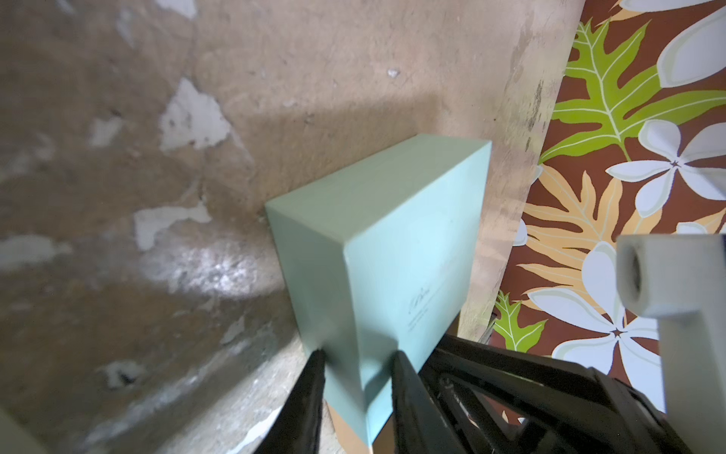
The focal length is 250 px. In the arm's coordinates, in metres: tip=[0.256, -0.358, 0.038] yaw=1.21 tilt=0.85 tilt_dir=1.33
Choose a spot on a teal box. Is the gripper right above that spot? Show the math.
Teal box: at (374, 232)
Where the gripper would land: (360, 367)
Offset right in the picture ≈ -0.005 m (measured in the arm's xy plane; from this camera angle, the point appears right of the landing spot)
Offset up in the picture ≈ 0.057 m
Picture right, in the arm's axes = (cos(yaw), sin(yaw)) = (cos(1.21), sin(1.21)) = (0.353, 0.936)
Picture up, in the arm's axes = (-sin(yaw), cos(yaw)) = (-0.936, 0.353)
Move = offset right × picture right + offset up × picture up = -0.005 × (0.353, 0.936) + 0.057 × (-0.936, 0.353) = (-0.055, 0.015) m
New position = tip + move = (0.256, -0.358) + (-0.055, 0.015) = (0.201, -0.343) m
Distance to move = √((-0.055)² + 0.015²) = 0.057 m
Lined up (within 0.02 m)? 0.057 ≥ 0.02, so no
